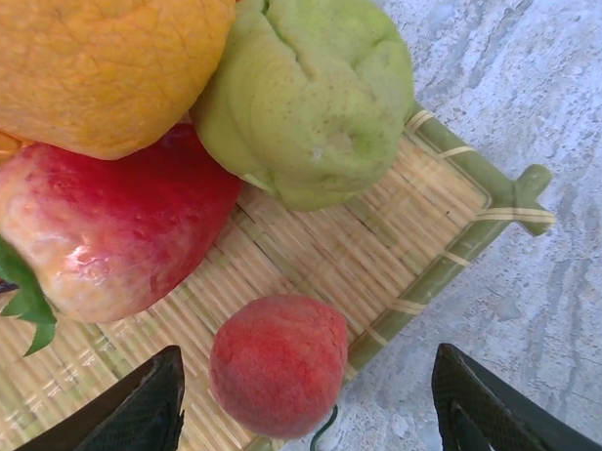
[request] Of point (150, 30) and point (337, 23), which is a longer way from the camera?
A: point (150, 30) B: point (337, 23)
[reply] B
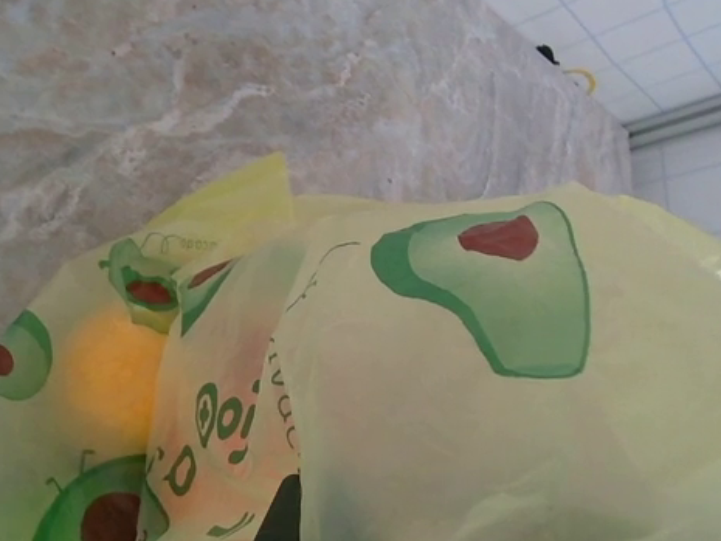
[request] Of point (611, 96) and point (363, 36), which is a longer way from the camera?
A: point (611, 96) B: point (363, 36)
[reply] A
